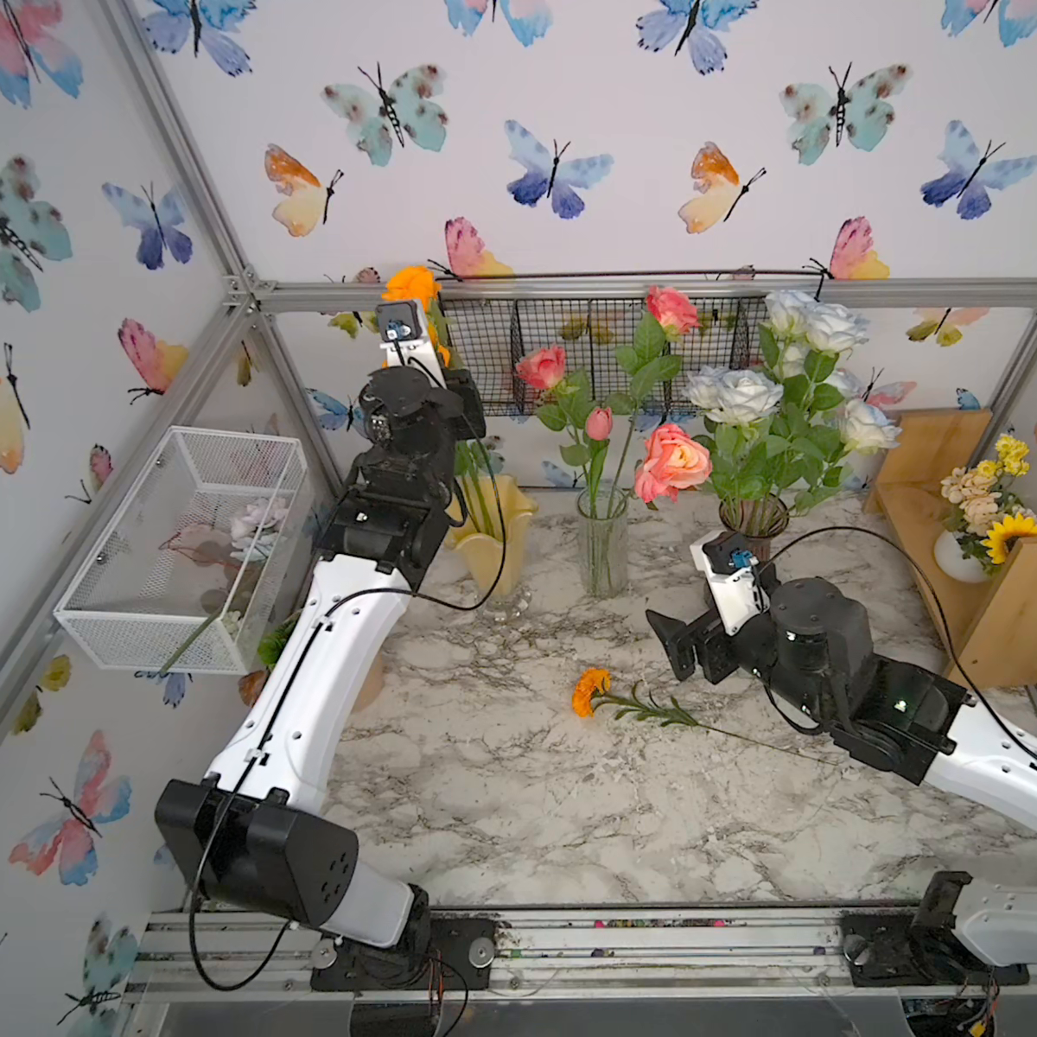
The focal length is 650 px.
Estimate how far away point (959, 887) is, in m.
0.663
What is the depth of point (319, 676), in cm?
45.2
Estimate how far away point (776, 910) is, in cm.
80.1
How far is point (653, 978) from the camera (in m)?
0.742
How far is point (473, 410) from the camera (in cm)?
64.0
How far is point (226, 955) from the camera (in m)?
0.765
